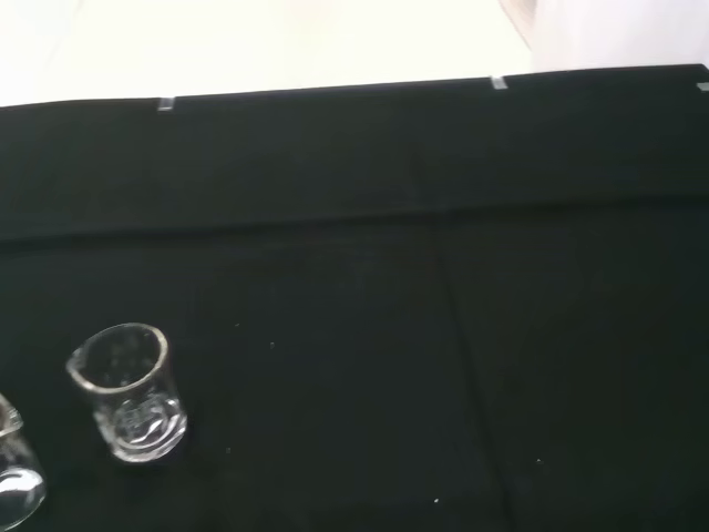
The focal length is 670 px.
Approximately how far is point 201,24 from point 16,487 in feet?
7.396

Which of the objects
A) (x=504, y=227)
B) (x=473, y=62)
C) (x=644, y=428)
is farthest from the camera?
(x=473, y=62)

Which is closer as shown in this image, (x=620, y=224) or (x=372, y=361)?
(x=372, y=361)

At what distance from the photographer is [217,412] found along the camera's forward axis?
59.6 cm

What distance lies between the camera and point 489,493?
0.535 metres

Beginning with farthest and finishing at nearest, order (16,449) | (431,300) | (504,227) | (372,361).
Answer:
(504,227) > (431,300) > (372,361) > (16,449)

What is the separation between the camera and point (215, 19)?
2531mm

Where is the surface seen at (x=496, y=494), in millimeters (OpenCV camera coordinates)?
(109, 179, 534)

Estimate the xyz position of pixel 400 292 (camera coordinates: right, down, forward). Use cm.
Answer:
(4.5, 2.7, 70.8)

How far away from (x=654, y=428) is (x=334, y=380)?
0.278 m

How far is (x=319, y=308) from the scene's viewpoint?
0.691 meters

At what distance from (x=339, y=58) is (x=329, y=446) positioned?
194.6 cm

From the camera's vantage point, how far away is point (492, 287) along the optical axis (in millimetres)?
712

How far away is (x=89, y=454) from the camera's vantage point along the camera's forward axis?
0.567m

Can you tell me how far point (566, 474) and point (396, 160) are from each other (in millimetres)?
484

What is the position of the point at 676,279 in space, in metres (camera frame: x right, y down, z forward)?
(0.335, 0.014, 0.718)

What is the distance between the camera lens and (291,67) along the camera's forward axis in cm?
225.9

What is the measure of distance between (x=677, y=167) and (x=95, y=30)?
2.217 m

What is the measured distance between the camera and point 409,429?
0.581 metres

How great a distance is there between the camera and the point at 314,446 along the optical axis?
569mm

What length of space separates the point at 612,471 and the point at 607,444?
2.5 centimetres

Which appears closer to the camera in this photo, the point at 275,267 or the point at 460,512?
the point at 460,512

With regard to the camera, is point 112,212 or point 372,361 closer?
point 372,361
